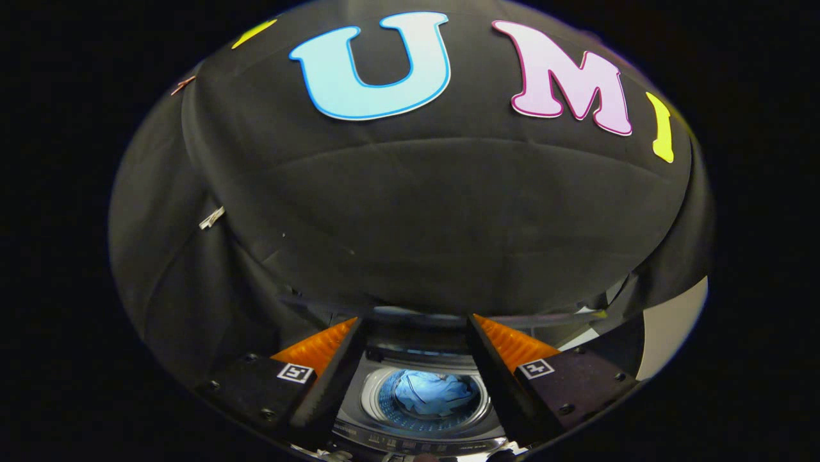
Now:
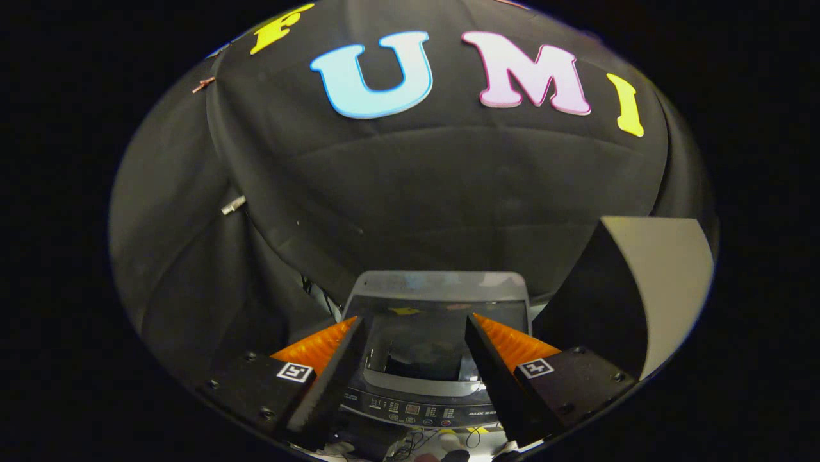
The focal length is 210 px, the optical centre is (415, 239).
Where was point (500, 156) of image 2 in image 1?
[525, 178]
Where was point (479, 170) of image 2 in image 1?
[498, 192]
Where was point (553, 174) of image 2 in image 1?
[580, 201]
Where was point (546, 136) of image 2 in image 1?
[581, 158]
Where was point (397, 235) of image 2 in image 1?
[394, 258]
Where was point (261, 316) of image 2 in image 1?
[251, 330]
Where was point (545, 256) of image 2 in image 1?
[553, 281]
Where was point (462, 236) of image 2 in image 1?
[467, 262]
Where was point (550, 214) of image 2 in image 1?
[567, 242]
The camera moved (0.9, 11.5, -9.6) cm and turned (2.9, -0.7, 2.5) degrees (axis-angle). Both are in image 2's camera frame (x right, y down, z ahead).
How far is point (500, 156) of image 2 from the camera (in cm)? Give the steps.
Same point in image 1: (525, 178)
Lens distortion: too large to triangulate
Estimated depth: about 50.3 cm
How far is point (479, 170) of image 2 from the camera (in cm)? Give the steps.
Same point in image 1: (498, 192)
Lens distortion: too large to triangulate
Estimated depth: about 54.0 cm
